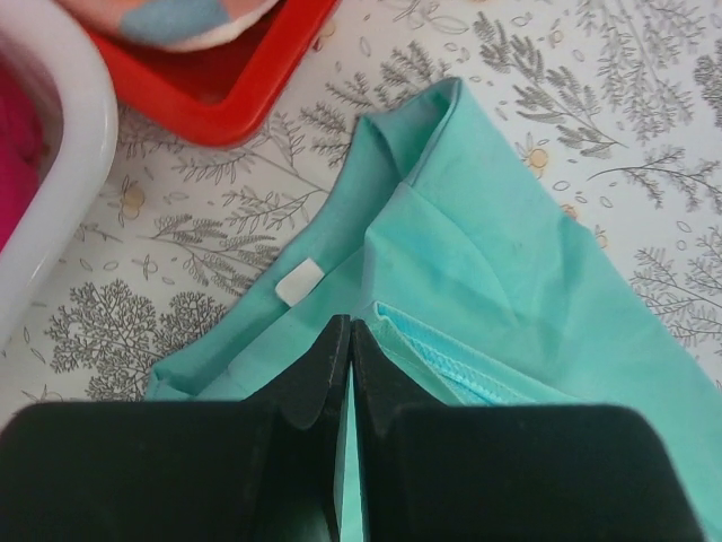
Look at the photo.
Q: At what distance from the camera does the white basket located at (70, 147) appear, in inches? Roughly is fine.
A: Looking through the camera, the white basket located at (70, 147) is about 5 in away.
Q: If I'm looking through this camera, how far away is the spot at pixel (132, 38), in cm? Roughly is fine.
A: From the viewpoint of this photo, the spot at pixel (132, 38) is 18 cm away.
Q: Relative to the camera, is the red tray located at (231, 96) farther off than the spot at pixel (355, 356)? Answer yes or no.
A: Yes.
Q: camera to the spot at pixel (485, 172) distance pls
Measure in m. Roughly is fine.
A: The distance between the lens and the spot at pixel (485, 172) is 0.24 m.
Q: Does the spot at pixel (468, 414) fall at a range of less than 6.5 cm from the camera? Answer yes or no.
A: Yes.
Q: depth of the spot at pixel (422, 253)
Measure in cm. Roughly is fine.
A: The spot at pixel (422, 253) sits 23 cm from the camera.
